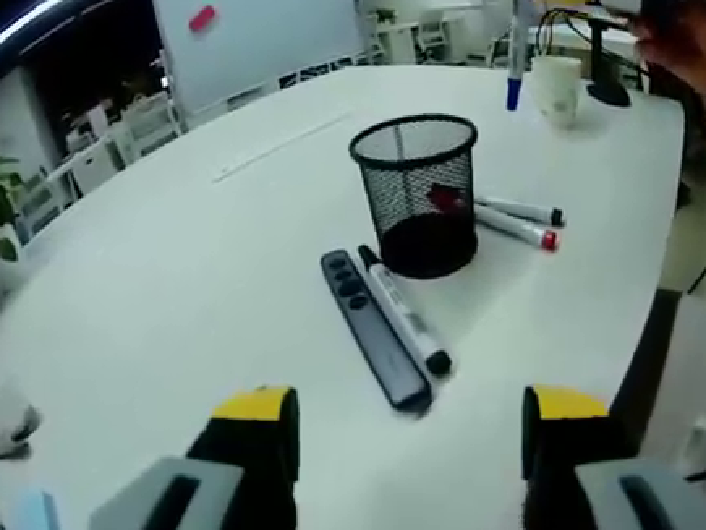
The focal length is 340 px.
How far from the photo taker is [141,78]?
4.171m

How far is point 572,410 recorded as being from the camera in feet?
0.263

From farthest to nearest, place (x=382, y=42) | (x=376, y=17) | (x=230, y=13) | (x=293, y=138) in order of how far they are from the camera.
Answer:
(x=382, y=42)
(x=376, y=17)
(x=230, y=13)
(x=293, y=138)

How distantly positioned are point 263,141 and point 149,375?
51.3 centimetres

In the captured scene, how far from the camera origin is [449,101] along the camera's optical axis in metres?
0.575

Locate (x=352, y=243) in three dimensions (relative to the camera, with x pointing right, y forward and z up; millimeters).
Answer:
(-1, 311, 19)

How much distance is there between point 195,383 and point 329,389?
0.112 m

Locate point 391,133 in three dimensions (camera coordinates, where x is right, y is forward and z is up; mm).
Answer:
(29, 256, 104)

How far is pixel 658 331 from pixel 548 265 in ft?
0.661

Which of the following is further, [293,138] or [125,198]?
[125,198]

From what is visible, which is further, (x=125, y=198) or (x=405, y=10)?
(x=405, y=10)

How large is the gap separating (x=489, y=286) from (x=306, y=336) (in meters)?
0.137

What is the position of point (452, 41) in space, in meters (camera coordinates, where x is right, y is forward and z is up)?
(1.334, 3.972, 3.198)

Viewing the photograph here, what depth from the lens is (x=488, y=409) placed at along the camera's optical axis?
6.55 inches

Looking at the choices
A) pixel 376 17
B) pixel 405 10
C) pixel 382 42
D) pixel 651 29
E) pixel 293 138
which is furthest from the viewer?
pixel 405 10

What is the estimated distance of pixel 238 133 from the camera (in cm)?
75.6

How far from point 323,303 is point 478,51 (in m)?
4.998

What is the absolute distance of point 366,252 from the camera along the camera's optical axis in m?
0.275

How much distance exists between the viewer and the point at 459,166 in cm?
20.0

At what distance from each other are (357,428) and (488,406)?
7.5 cm

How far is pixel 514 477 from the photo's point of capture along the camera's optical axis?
13.3 cm

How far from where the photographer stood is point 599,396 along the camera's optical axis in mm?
145

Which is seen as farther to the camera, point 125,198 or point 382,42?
point 382,42
